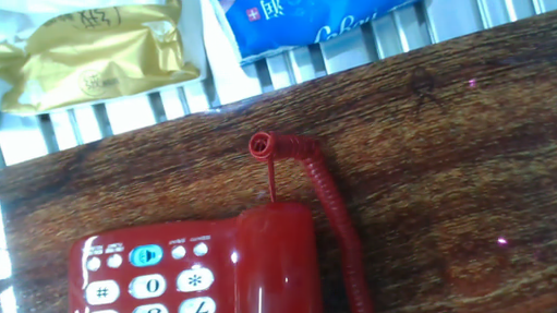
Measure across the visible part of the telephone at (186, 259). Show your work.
Actual span ~ 19.3 cm
Edge pixels: (69, 285), (351, 224)
Span in pixels = sqrt((351 - 69)**2 + (285 - 224)**2) = 289 px
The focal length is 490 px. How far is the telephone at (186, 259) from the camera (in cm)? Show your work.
Distance = focal length * actual span / span in pixels = 490 * 19.3 / 289 = 32.7 cm
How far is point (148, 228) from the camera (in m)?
0.329
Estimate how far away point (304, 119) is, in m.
0.349
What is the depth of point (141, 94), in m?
0.350
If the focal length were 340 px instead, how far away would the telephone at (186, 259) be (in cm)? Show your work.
Distance = focal length * actual span / span in pixels = 340 * 19.3 / 289 = 22.7 cm
